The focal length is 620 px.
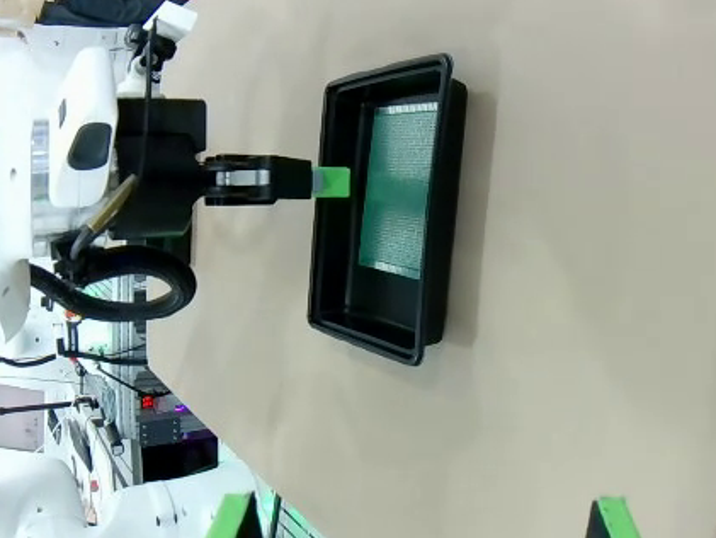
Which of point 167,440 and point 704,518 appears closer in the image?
point 704,518

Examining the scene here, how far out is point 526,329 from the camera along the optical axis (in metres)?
0.33

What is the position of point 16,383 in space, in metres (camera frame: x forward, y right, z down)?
(2.551, -1.637, 0.496)

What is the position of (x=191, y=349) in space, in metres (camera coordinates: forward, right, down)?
(0.798, -0.226, 0.105)

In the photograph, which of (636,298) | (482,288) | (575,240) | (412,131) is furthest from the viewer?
(412,131)

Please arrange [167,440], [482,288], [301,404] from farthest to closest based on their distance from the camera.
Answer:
1. [167,440]
2. [301,404]
3. [482,288]

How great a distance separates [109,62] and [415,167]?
211 mm

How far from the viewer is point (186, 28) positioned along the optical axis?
354 millimetres

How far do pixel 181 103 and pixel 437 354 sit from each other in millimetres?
232

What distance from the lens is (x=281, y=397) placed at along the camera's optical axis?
0.58m

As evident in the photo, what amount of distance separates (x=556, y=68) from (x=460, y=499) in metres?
0.27

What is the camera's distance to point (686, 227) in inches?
9.93

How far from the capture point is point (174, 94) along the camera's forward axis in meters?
0.88

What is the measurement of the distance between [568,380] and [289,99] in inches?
15.18

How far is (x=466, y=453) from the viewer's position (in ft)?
1.21

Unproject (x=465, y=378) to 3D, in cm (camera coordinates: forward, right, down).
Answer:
(37.2, 6.7, 6.8)

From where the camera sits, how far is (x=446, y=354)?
0.39 m

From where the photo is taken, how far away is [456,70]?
0.38 m

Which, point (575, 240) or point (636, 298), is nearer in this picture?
point (636, 298)

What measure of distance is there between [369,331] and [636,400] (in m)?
0.20

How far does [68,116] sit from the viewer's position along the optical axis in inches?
12.00

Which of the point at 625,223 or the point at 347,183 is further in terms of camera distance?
the point at 347,183

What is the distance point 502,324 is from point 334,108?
208mm
